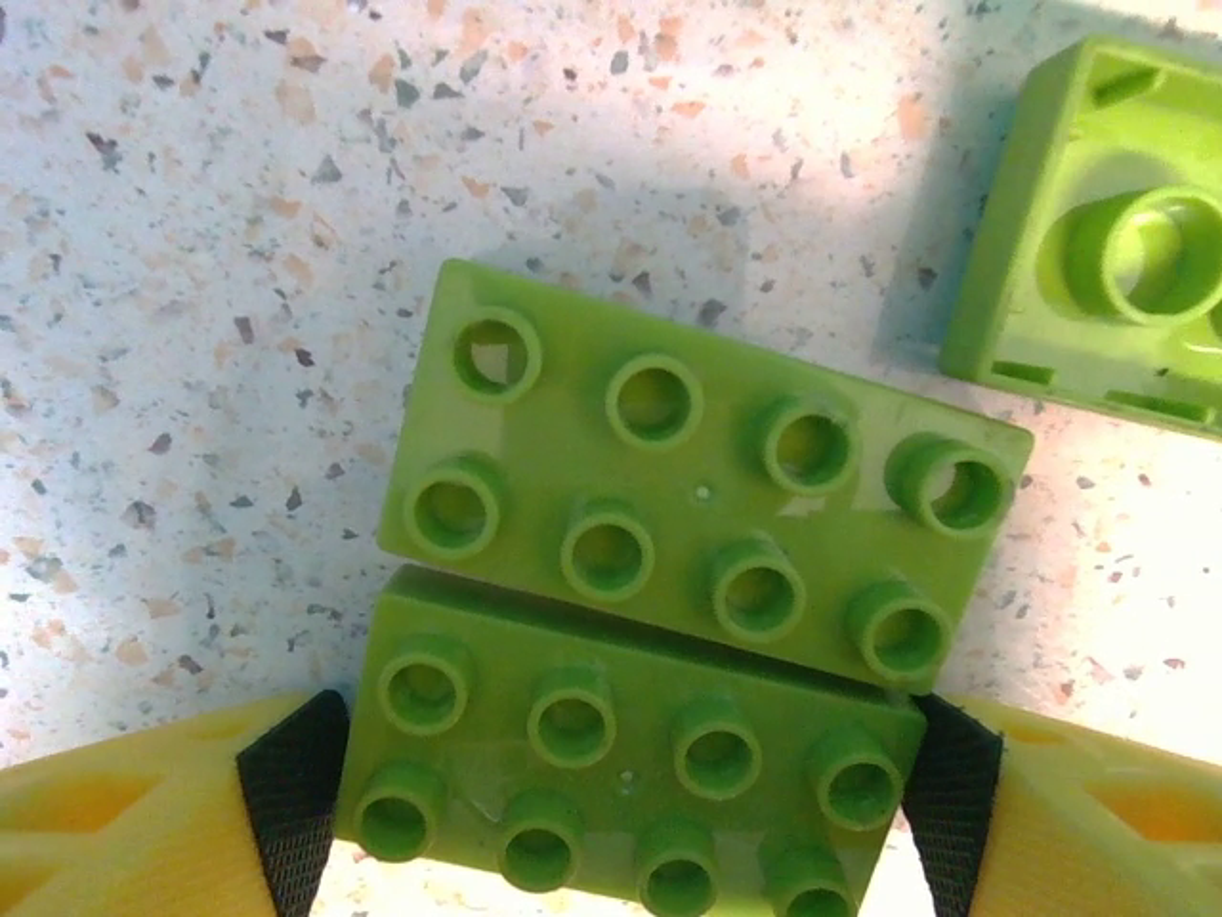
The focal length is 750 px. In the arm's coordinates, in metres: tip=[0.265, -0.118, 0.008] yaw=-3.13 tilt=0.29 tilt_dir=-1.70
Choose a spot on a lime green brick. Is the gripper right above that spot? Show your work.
Lime green brick: pixel (640, 755)
Where the gripper would land: (621, 730)
Error right in the image: about 0.001 m
Error up in the image: about 0.004 m
Image right, in the arm's axes = (cos(yaw), sin(yaw)) = (cos(-3.13), sin(-3.13)) = (-1.000, -0.012)
Image up, in the arm's axes = (-sin(yaw), cos(yaw)) = (0.012, -1.000)
Move = error right * image right + error up * image up = 0.001 * (-1.000, -0.012) + 0.004 * (0.012, -1.000) = (-0.001, -0.004) m
Target = tip + move = (0.265, -0.118) + (-0.001, -0.004) = (0.264, -0.122) m
Length of the move = sqrt((-0.001)^2 + (-0.004)^2) = 0.004 m
Lined up (within 0.02 m)? 0.004 < 0.02, so yes
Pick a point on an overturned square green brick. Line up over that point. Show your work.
Overturned square green brick: pixel (1117, 237)
Where the gripper would land: (621, 730)
Error right in the image: about 0.046 m
Error up in the image: about 0.058 m
Image right, in the arm's axes = (cos(yaw), sin(yaw)) = (cos(-3.13), sin(-3.13)) = (-1.000, -0.012)
Image up, in the arm's axes = (-sin(yaw), cos(yaw)) = (0.012, -1.000)
Move = error right * image right + error up * image up = 0.046 * (-1.000, -0.012) + 0.058 * (0.012, -1.000) = (-0.045, -0.059) m
Target = tip + move = (0.265, -0.118) + (-0.045, -0.059) = (0.220, -0.177) m
Length of the move = sqrt((-0.045)^2 + (-0.059)^2) = 0.074 m
Lined up to begin with (within 0.02 m)? 0.074 >= 0.02, so no
